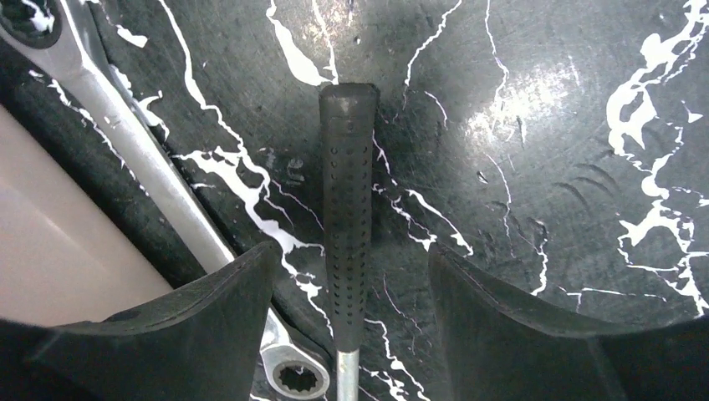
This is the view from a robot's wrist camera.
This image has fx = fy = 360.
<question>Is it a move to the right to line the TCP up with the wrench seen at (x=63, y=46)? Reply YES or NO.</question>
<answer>NO.</answer>
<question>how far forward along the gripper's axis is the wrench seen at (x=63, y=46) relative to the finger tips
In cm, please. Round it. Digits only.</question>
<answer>5</answer>
